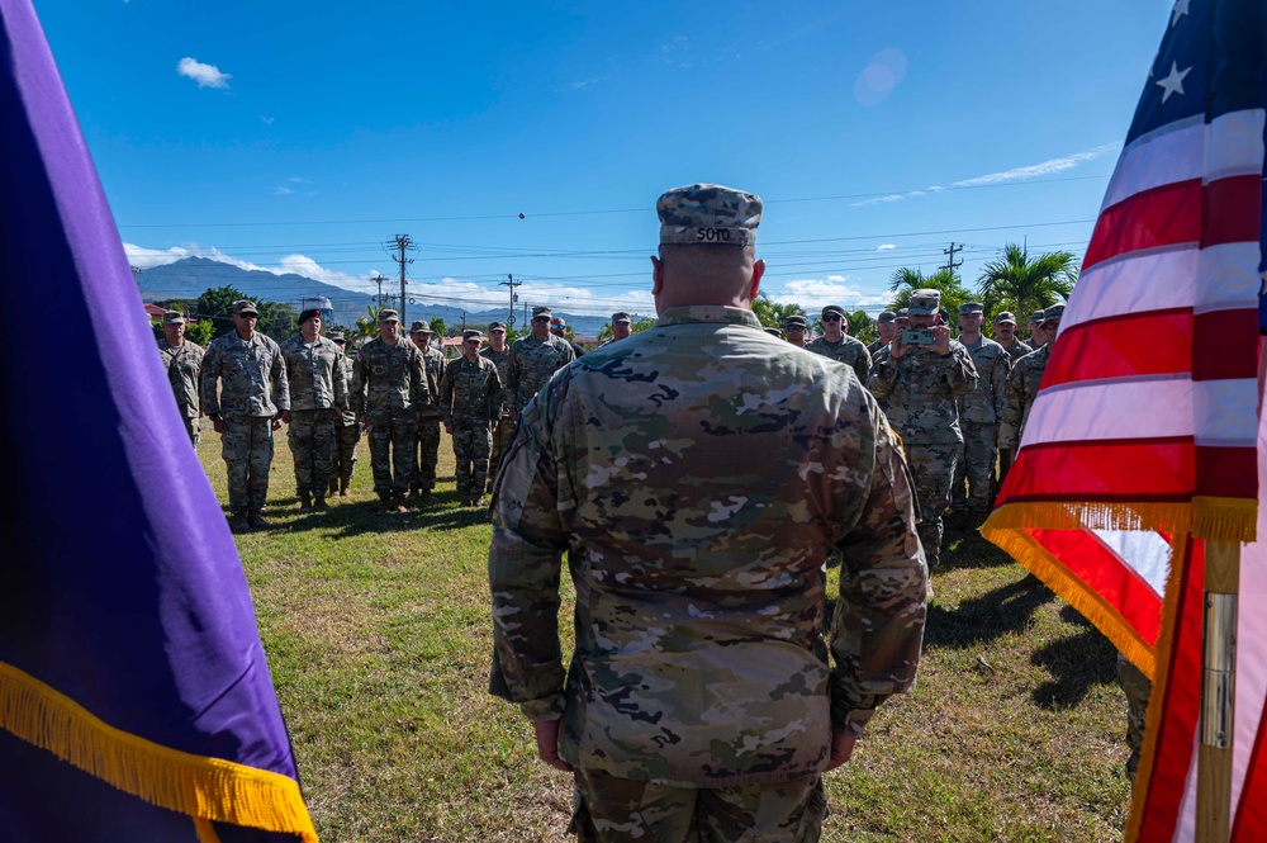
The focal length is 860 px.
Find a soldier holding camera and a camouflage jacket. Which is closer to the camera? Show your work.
Soldier holding camera: at (925, 406), depth ≈ 454.9 cm
Camouflage jacket: at (702, 554), depth ≈ 161.2 cm
Comparison: 161.2 < 454.9
Answer: camouflage jacket
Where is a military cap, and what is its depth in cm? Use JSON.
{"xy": [708, 216], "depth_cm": 164.0}
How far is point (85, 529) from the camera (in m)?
1.367
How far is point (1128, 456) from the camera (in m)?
1.811
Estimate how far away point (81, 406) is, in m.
1.377
